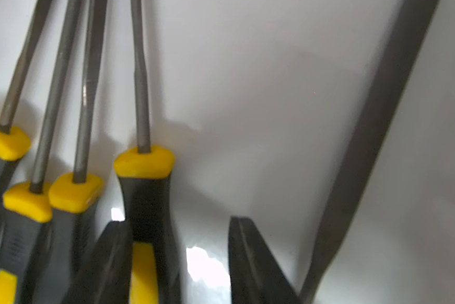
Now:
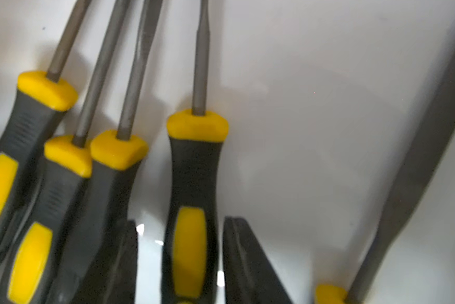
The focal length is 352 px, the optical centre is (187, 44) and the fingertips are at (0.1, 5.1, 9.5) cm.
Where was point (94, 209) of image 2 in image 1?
[58, 252]
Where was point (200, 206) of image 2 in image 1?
[150, 241]
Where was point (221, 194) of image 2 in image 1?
[174, 226]
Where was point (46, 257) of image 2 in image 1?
[13, 301]
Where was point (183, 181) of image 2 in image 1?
[133, 217]
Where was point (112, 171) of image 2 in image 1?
[71, 215]
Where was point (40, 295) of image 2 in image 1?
out of view
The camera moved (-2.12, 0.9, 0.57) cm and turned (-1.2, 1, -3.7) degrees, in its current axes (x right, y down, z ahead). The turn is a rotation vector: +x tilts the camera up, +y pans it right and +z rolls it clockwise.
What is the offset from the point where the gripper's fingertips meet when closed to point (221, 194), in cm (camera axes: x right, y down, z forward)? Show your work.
Match in image 1: (174, 226)
Lens distortion: small
Without the rotation = (174, 226) rotated by (1.2, -1, 3.7) degrees = (157, 216)
Parallax in x = 157 − 221 = -64 px
Pixels from centre = 157 − 187 = -30 px
Depth = (focal length × move right − pixels from centre × move ahead) / parallax = (352 × (-2.12) − (-30) × 0.57) / (-64) = (-746.24 − (-17.1)) / (-64) = -729.14 / (-64) = 11.4 cm
Right of the camera ≈ 1.1 cm
Down from the camera ≈ 4.5 cm
From the fingertips = (right, down, depth) − fingertips = (1.1, 4.5, 11.4) − (0.1, 5.1, 9.5) = (1.0, -0.6, 1.9) cm
Would the fingertips close on that exact spot? no
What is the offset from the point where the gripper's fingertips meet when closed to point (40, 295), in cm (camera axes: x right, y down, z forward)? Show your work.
Match in image 1: out of view, so can't triangulate
Depth ≈ 9.8 cm
Right of the camera ≈ -4.1 cm
Down from the camera ≈ 6.5 cm
From the fingertips = (right, down, depth) − fingertips = (-4.1, 6.5, 9.8) − (0.1, 5.1, 9.5) = (-4.2, 1.4, 0.3) cm
Would the fingertips close on that exact spot? maybe
